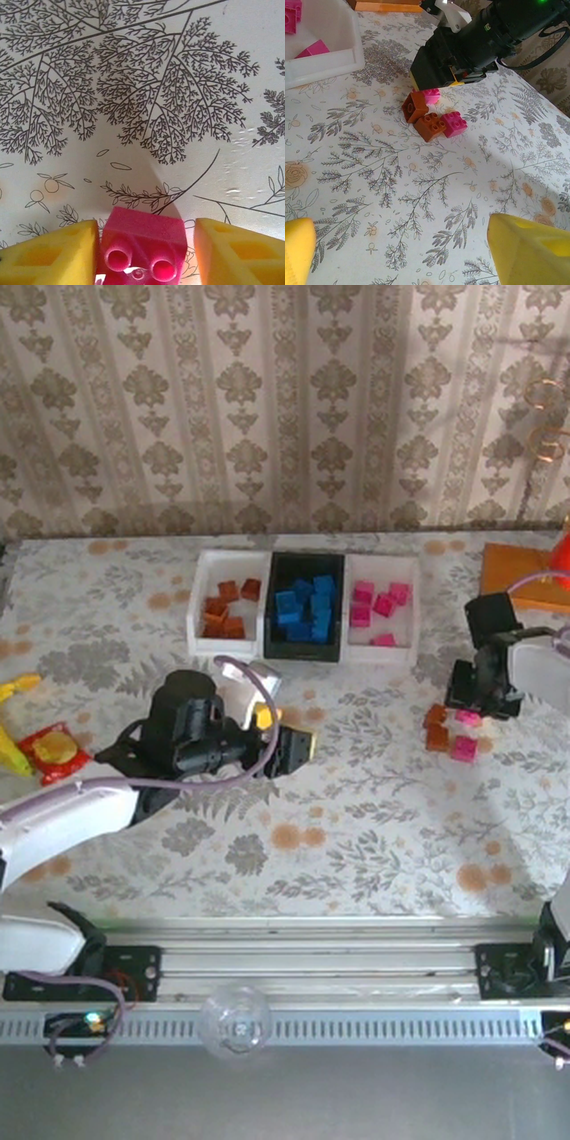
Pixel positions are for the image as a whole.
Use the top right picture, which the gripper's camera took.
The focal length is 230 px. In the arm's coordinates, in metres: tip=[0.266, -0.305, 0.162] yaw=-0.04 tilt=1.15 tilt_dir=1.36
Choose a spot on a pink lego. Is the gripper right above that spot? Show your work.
Pink lego: pixel (455, 123)
Going straight down, the gripper lands at: (340, 278)
Gap right in the picture ≈ 0.132 m
Gap up in the picture ≈ 0.201 m
Picture right, in the arm's axes = (cos(yaw), sin(yaw)) = (cos(-0.04), sin(-0.04)) = (0.999, -0.040)
Picture up, in the arm's axes = (-sin(yaw), cos(yaw)) = (0.040, 0.999)
Move = gap right × picture right + gap up × picture up = 0.132 × (0.999, -0.040) + 0.201 × (0.040, 0.999) = (0.140, 0.196) m
Target = tip + move = (0.266, -0.305) + (0.140, 0.196) = (0.406, -0.109) m
Length of the move = √(0.140² + 0.196²) = 0.241 m
Lined up (within 0.02 m)? 0.241 ≥ 0.02, so no
